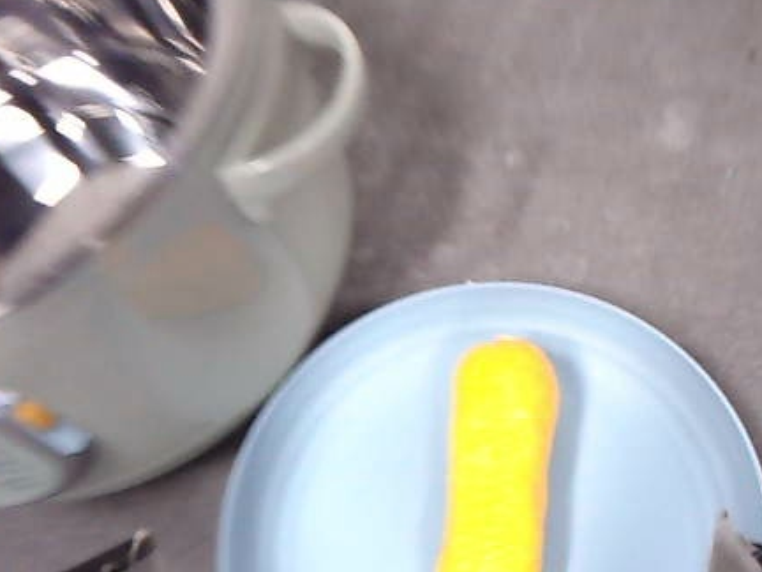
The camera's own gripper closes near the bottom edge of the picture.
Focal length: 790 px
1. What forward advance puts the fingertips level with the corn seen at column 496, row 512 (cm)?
Still 12.6cm.
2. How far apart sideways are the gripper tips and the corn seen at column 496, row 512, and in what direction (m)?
0.019m to the right to line up with the corn seen at column 496, row 512.
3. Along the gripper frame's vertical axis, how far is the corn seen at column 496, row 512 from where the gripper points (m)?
For the arm to point straight at the corn seen at column 496, row 512, its up/down shift in the gripper frame is 0.063m down.
